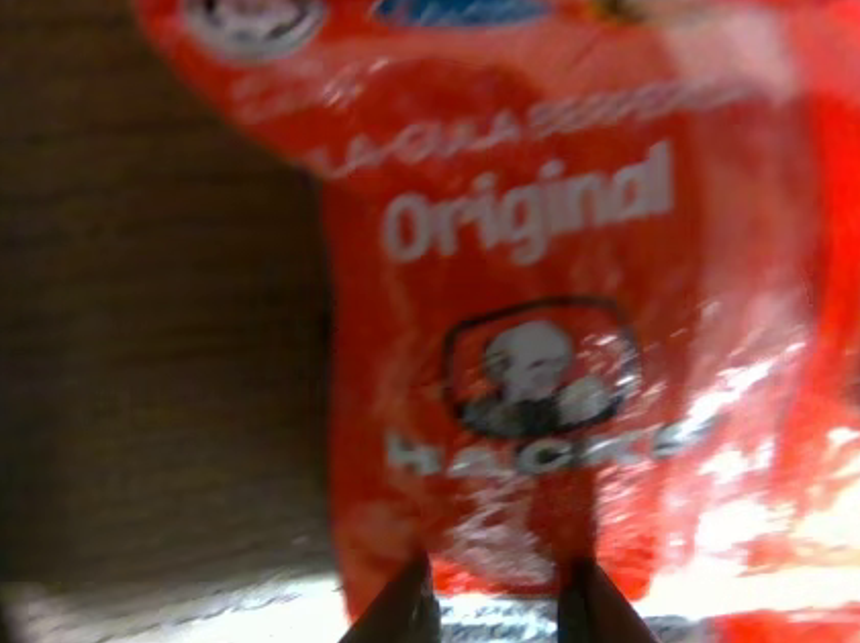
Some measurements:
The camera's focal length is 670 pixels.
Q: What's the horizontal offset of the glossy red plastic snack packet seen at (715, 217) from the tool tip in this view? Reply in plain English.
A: Approximately 0.027 m to the right.
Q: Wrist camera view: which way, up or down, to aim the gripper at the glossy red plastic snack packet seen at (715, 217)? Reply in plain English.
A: Looks like up.
